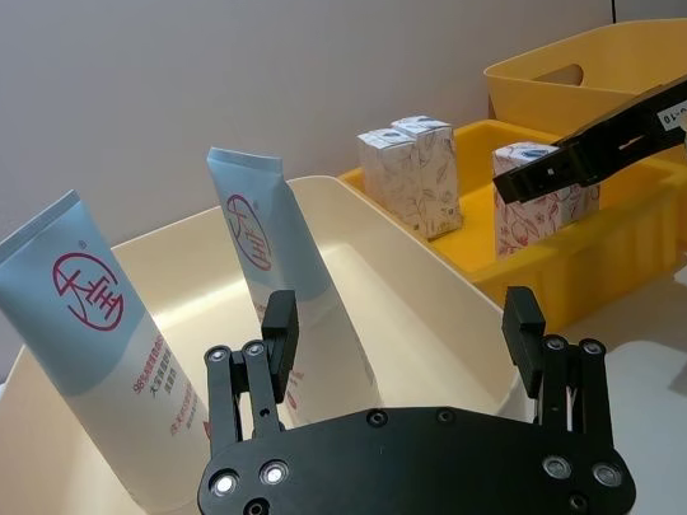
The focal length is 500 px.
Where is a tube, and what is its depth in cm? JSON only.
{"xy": [52, 276], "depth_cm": 19.9}
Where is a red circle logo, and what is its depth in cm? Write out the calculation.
Location: (84, 280)
Edge pixels: (59, 258), (120, 319)
Span in pixels = √((120 − 59)² + (319 − 258)²) = 86 px
Physical span ≈ 3.7 cm
Distance from the camera = focal length × physical span ÷ span in pixels = 500 × 3.7 ÷ 86 = 21.5 cm
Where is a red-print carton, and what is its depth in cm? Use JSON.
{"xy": [522, 223], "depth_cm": 33.5}
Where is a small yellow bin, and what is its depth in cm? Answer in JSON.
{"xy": [604, 254], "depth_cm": 30.9}
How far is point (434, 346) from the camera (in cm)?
32.3
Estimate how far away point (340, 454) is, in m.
0.11
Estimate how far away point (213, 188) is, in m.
0.46
